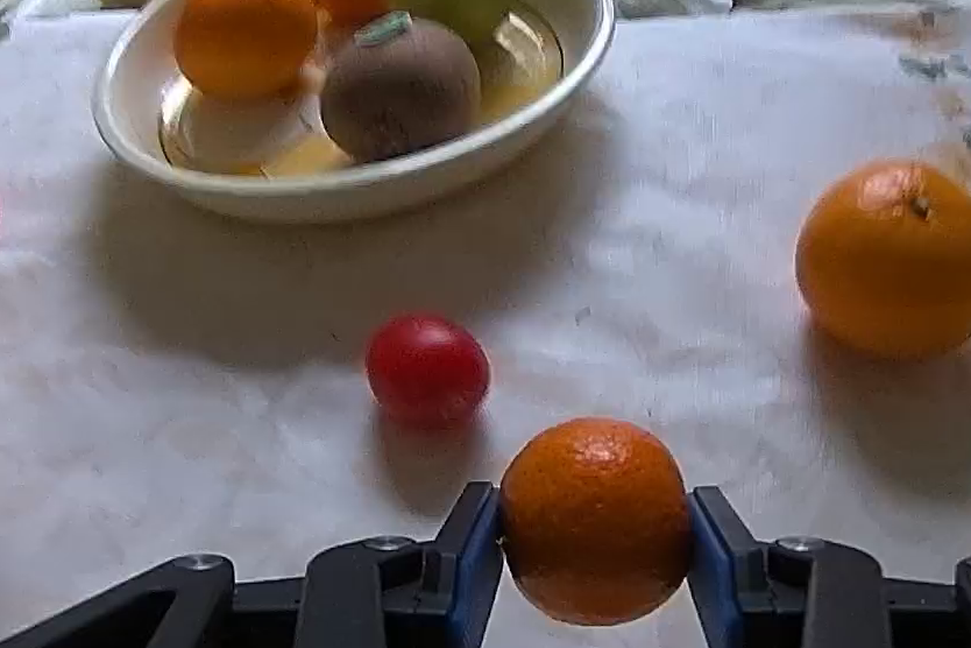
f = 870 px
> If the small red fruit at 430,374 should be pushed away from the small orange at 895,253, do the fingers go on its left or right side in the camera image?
right
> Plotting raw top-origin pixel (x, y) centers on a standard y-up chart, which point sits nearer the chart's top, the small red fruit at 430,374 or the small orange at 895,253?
the small red fruit
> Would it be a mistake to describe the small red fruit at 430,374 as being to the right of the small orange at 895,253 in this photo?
yes
